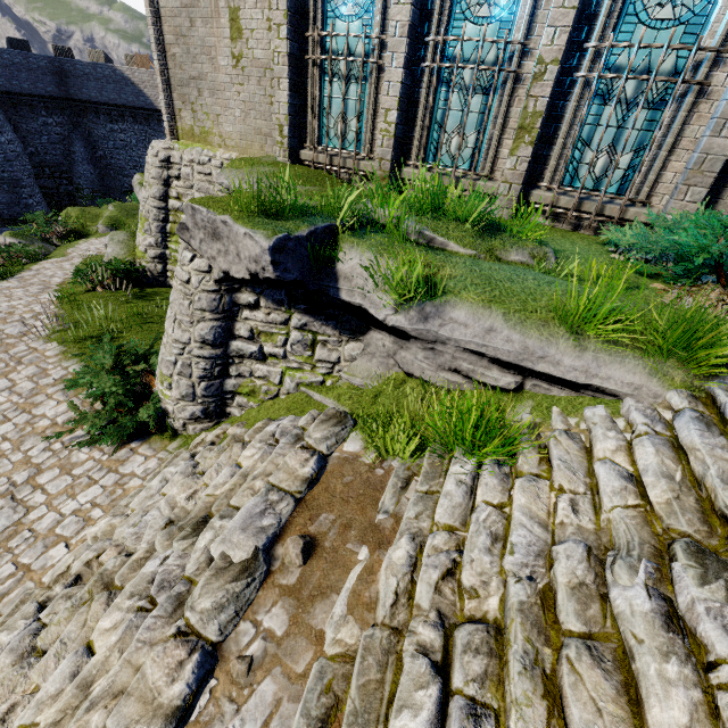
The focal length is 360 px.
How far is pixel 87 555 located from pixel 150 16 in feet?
44.1

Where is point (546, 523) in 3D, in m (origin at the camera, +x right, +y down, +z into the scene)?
(1.65, 1.44, 3.29)

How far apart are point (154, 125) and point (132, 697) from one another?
39.8 m

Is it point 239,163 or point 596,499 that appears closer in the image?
point 596,499

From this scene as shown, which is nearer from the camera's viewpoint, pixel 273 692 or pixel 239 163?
pixel 273 692

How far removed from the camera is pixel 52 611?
407cm

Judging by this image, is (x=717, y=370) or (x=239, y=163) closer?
(x=717, y=370)

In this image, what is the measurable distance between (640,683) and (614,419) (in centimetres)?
258

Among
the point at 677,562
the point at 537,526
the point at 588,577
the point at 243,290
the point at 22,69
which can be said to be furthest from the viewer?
the point at 22,69

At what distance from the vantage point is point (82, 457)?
6.57 metres

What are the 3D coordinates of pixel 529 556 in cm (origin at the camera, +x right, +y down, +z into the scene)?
(137, 160, 301)

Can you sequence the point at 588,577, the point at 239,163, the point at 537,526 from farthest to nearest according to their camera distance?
the point at 239,163 > the point at 537,526 > the point at 588,577

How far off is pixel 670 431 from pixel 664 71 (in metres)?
6.58

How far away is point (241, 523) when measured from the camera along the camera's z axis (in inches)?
155

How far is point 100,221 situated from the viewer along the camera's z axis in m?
20.6

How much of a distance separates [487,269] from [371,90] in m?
6.13

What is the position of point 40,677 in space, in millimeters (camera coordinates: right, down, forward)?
(-2971, 2877, 3342)

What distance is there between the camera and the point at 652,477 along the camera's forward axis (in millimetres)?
3145

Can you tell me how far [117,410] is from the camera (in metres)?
7.07

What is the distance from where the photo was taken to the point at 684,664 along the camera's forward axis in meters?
2.14

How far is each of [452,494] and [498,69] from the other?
7888 mm

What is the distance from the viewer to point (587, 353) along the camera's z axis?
13.5ft

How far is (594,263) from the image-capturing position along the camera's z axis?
18.4 ft
